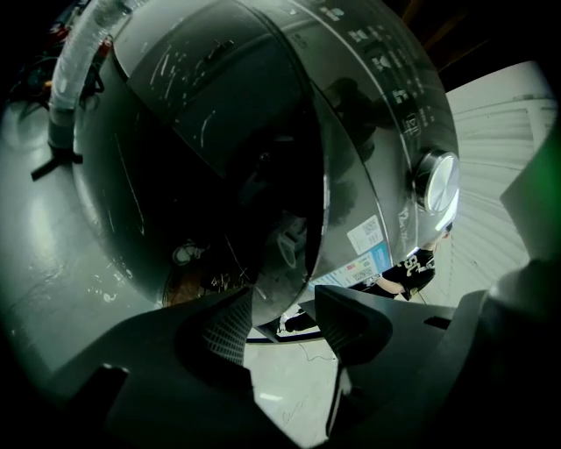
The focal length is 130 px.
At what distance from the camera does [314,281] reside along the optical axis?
6.01 inches

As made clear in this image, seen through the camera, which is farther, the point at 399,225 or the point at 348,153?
the point at 399,225

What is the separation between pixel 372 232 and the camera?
0.115 metres

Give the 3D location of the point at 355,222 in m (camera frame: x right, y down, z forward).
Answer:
(0.066, 0.000, 0.110)

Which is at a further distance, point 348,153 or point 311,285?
point 311,285

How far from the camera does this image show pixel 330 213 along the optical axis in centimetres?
10.7

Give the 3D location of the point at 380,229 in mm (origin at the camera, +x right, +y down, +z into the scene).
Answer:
(98, 7, 113)

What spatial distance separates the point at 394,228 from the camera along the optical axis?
112 mm

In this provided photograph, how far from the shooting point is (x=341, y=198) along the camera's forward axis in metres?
0.100

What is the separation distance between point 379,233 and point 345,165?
0.080 m

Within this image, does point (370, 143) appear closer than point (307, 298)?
Yes

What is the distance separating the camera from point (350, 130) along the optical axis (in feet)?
0.244

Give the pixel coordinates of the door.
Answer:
(174, 149)

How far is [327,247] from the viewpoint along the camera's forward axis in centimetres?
12.5

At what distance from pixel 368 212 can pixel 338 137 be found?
0.222 feet

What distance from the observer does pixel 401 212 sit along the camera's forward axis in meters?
0.103

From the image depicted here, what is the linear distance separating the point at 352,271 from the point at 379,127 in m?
0.151

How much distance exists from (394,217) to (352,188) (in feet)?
0.196
